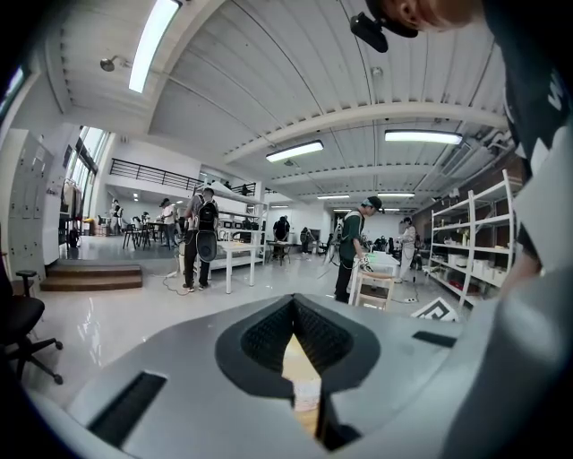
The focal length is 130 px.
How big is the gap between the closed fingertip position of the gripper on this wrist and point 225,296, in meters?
2.229

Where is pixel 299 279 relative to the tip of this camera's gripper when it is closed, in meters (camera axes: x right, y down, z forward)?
(0.223, 1.088, 2.810)

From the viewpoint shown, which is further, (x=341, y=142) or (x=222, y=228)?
(x=222, y=228)

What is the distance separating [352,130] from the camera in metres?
1.943

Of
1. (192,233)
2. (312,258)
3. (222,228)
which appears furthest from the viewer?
(312,258)

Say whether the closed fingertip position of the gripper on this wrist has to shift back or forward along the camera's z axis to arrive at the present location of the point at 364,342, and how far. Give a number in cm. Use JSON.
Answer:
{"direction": "back", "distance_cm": 6.6}

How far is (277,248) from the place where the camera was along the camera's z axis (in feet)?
14.539

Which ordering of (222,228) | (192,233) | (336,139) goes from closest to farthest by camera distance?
(192,233) → (336,139) → (222,228)

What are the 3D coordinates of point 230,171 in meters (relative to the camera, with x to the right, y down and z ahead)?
(-1.607, -1.560, 3.375)

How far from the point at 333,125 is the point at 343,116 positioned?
0.196 metres

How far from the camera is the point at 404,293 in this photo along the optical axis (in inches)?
80.53

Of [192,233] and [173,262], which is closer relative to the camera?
[192,233]

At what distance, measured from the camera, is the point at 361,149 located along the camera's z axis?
2424 mm

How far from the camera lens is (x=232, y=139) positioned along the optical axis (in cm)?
243.0

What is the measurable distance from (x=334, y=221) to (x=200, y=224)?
455.5 cm

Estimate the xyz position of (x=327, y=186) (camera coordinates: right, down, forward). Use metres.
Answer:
(1.402, -1.536, 4.763)

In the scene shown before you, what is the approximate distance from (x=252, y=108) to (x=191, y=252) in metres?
2.405

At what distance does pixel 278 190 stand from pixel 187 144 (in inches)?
122.95

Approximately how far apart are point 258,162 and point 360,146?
8.408 ft

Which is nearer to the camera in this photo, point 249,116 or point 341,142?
point 249,116

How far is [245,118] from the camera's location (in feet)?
6.124

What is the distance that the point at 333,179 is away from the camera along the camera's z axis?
4.111m

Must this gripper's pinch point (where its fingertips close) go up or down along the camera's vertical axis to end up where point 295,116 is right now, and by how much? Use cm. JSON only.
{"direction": "up", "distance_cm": 185.4}

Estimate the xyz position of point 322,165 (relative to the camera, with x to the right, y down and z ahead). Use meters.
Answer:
(0.901, -1.696, 3.379)

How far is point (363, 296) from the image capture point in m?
1.385

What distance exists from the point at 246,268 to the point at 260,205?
193.4cm

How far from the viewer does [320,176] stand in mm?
3715
